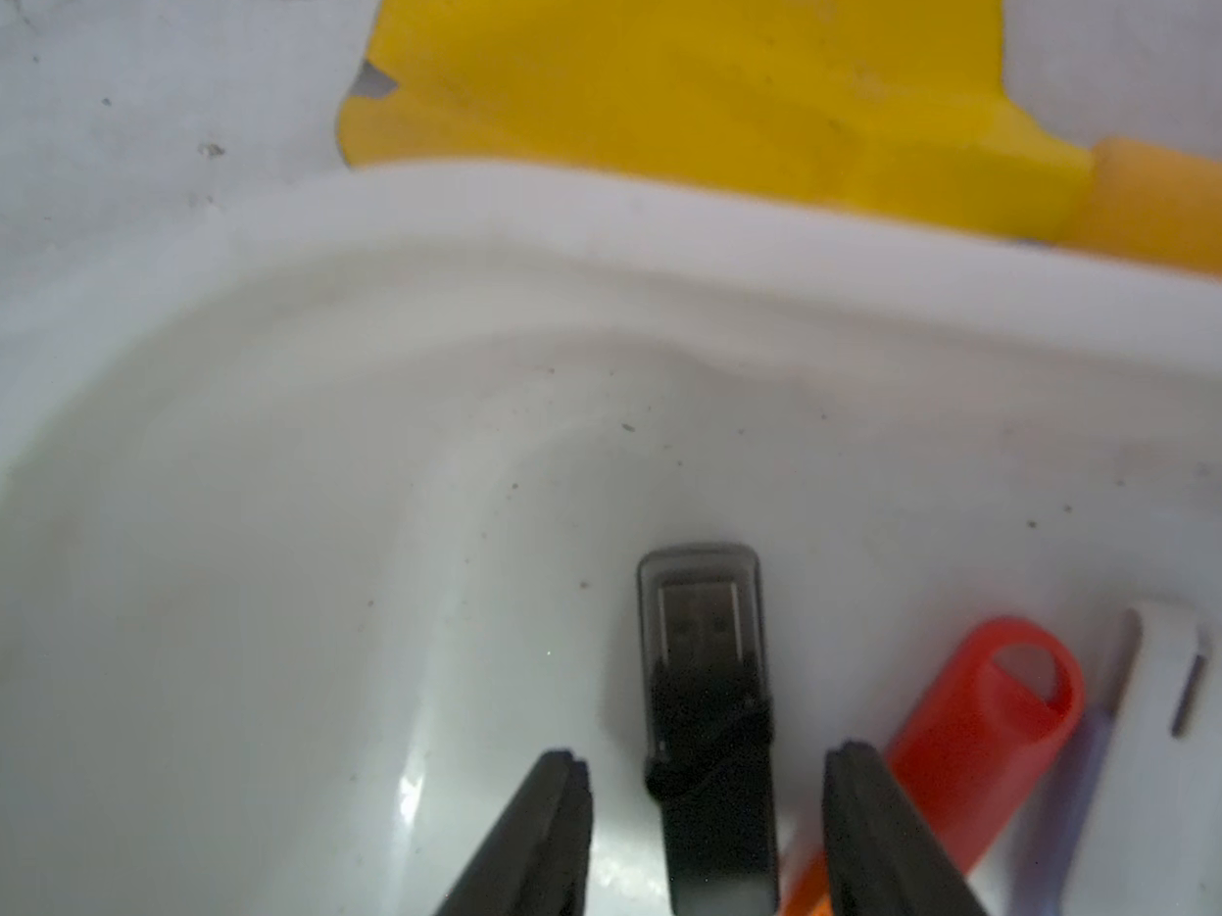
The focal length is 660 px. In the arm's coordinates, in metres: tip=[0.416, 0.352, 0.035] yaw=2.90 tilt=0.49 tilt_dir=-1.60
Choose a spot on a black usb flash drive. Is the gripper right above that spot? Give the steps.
Black usb flash drive: at (708, 698)
Going straight down, the gripper lands at: (707, 770)
Error right in the picture ≈ 0.001 m
Error up in the picture ≈ 0.010 m
Picture right, in the arm's axes = (cos(yaw), sin(yaw)) = (cos(2.90), sin(2.90)) = (-0.971, 0.239)
Picture up, in the arm's axes = (-sin(yaw), cos(yaw)) = (-0.239, -0.971)
Move = error right × picture right + error up × picture up = 0.001 × (-0.971, 0.239) + 0.010 × (-0.239, -0.971) = (-0.003, -0.009) m
Target = tip + move = (0.416, 0.352) + (-0.003, -0.009) = (0.413, 0.343) m
Distance to move = √((-0.003)² + (-0.009)²) = 0.009 m
Lined up (within 0.02 m)? 0.009 < 0.02, so yes
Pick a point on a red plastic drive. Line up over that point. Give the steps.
Red plastic drive: at (984, 716)
Going straight down, the gripper lands at: (707, 770)
Error right in the picture ≈ 0.040 m
Error up in the picture ≈ 0.010 m
Picture right, in the arm's axes = (cos(yaw), sin(yaw)) = (cos(2.90), sin(2.90)) = (-0.971, 0.239)
Picture up, in the arm's axes = (-sin(yaw), cos(yaw)) = (-0.239, -0.971)
Move = error right × picture right + error up × picture up = 0.040 × (-0.971, 0.239) + 0.010 × (-0.239, -0.971) = (-0.041, 0.000) m
Target = tip + move = (0.416, 0.352) + (-0.041, 0.000) = (0.375, 0.352) m
Distance to move = √((-0.041)² + 0.000²) = 0.041 m
Lined up before moving (within 0.02 m)? 0.041 ≥ 0.02, so no
